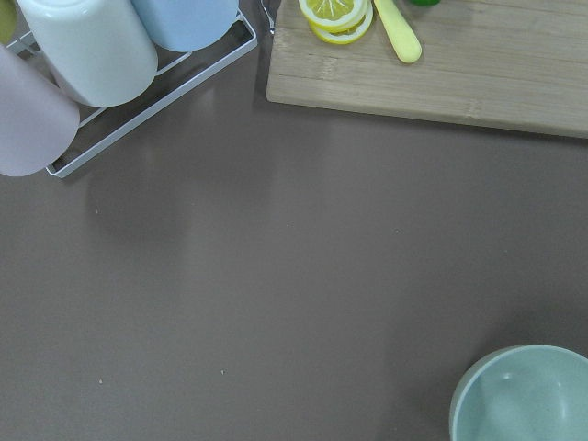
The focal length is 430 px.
1. Seen from the camera, which is farther off, the spot at pixel column 33, row 101 or the spot at pixel column 248, row 421?
The spot at pixel column 248, row 421.
2. Seen from the camera, which is farther off, the cup rack at pixel column 174, row 94 or the spot at pixel column 2, row 50?
The cup rack at pixel column 174, row 94.
3. please estimate depth for the spot at pixel column 173, row 67
15.8 inches.
4. Estimate how far from the lens the spot at pixel column 35, row 375 is.
15.1 inches.
5. Estimate the real-world distance between the cup rack at pixel column 174, row 94 and the spot at pixel column 35, row 375.
11.2 inches.
6. What is the distance between the camera and the spot at pixel column 583, row 23?
15.1 inches.
7. Is the spot at pixel column 278, row 202 less than 9 inches from the camera? Write 1 for yes and 0 for no.
0
8. Distance between the spot at pixel column 173, row 67 and the spot at pixel column 278, row 202 please
6.4 inches.
